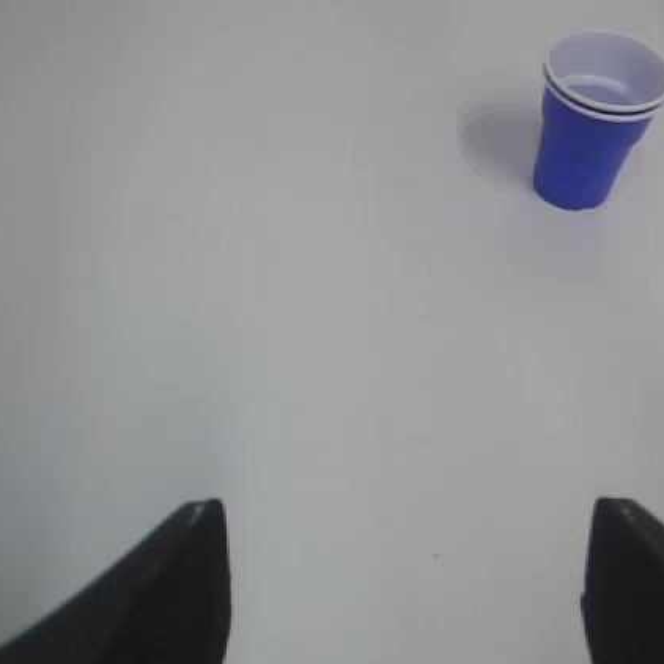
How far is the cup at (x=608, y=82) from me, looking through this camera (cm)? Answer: 49.0 cm
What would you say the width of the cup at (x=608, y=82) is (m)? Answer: 0.059 m
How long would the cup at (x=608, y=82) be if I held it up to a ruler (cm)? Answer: 10.4 cm
